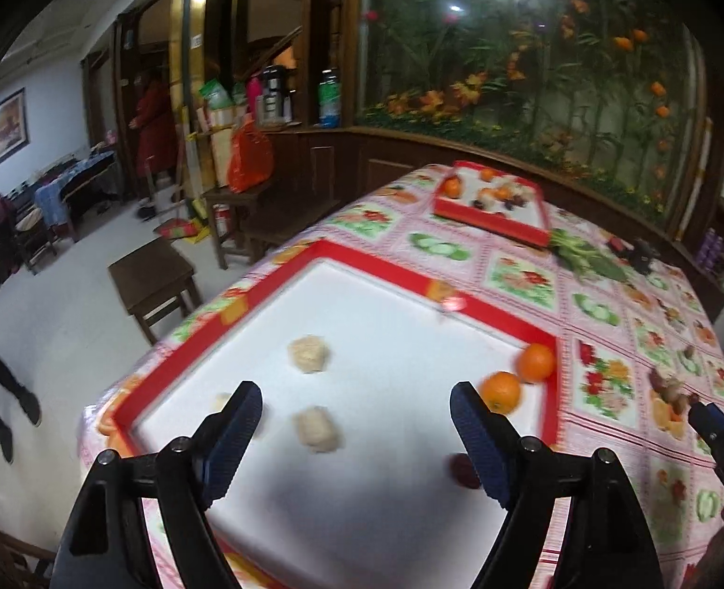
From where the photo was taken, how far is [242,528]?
0.354 feet

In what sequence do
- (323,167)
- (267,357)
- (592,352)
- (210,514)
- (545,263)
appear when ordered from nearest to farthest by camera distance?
(210,514)
(267,357)
(592,352)
(545,263)
(323,167)

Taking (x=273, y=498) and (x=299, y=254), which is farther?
(x=299, y=254)

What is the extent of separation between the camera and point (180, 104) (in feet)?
4.289

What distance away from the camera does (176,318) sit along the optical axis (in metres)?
1.114

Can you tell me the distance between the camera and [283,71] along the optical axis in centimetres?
121.4

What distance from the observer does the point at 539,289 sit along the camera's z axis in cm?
29.9

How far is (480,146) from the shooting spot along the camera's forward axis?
1.053 m

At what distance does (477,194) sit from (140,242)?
7.449 ft

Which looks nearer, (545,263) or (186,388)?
(186,388)

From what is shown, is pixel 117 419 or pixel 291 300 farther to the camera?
pixel 291 300

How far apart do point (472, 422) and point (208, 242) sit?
1.931 meters

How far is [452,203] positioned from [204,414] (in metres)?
0.401

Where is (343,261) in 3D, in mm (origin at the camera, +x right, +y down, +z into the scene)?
(-18, -32, 284)

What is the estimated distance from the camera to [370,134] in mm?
1159

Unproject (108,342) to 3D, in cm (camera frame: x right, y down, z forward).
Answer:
(-124.5, 21.9, 100.2)

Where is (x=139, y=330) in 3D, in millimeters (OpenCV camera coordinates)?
(-1059, 158, 1075)

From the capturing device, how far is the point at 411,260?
0.322 metres

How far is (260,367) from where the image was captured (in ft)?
0.631

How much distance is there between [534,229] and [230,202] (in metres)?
1.227

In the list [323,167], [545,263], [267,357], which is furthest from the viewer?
[323,167]

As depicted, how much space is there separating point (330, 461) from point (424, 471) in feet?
0.182

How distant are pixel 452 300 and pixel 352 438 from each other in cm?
13.8
